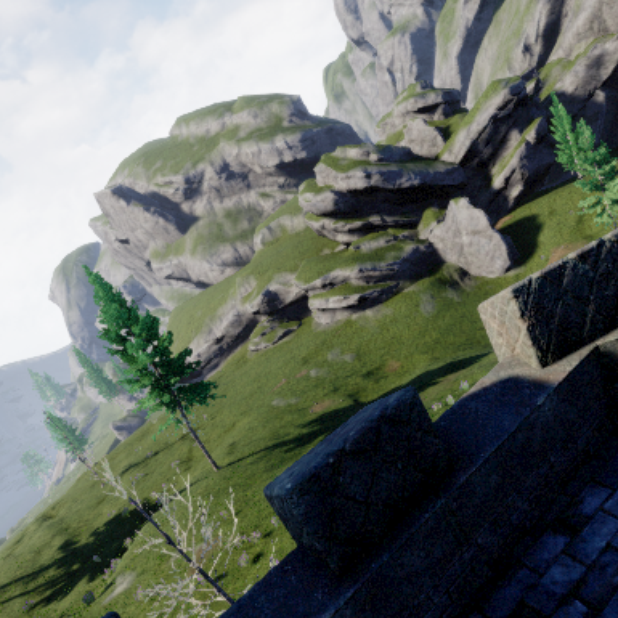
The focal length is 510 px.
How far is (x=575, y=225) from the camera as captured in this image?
4885 centimetres

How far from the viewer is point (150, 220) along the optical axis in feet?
277

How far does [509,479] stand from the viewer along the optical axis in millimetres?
4429

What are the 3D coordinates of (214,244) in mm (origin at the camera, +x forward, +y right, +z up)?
(80358, -13656, 9447)

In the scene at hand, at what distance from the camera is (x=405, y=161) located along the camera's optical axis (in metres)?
58.1

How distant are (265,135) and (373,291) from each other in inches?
1486

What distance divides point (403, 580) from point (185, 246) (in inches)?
3248

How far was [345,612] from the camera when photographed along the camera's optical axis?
146 inches

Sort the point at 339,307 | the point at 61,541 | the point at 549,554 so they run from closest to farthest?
1. the point at 549,554
2. the point at 61,541
3. the point at 339,307

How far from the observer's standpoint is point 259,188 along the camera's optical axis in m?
82.4

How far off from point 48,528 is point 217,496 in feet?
68.7

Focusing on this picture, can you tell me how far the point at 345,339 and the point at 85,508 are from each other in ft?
86.9

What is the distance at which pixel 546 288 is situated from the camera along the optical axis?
4848 mm

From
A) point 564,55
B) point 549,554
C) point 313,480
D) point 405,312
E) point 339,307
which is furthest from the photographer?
point 564,55

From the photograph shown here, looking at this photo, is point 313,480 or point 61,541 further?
point 61,541

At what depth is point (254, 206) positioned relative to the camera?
82088mm

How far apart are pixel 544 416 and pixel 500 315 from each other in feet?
4.14

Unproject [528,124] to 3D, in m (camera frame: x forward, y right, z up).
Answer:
(55.91, 24.80, 20.69)

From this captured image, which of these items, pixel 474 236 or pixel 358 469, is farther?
pixel 474 236

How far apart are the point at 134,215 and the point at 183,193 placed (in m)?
8.59

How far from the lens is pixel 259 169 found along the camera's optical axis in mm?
80986

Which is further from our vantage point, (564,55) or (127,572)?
(564,55)

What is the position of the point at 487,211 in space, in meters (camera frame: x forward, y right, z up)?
(59.15, 21.24, 11.56)
